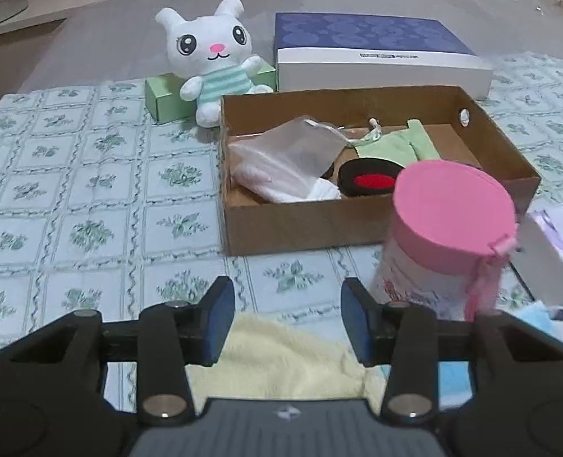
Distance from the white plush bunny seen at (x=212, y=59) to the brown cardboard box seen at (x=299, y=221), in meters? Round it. 0.27 meters.
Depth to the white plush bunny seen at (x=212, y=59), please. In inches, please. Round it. 20 inches.
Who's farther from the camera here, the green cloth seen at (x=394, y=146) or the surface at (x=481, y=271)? The green cloth seen at (x=394, y=146).
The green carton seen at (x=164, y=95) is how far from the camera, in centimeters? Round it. 55 centimeters.
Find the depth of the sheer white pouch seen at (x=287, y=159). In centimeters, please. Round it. 45 centimeters.
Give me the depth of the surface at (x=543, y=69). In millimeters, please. 739 millimeters.
